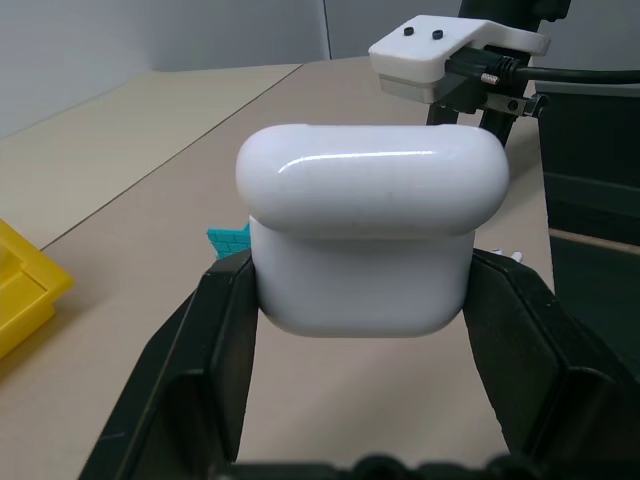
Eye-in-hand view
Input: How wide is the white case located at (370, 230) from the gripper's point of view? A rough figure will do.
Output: 45 mm.
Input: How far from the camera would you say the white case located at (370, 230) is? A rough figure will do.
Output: 71 mm.
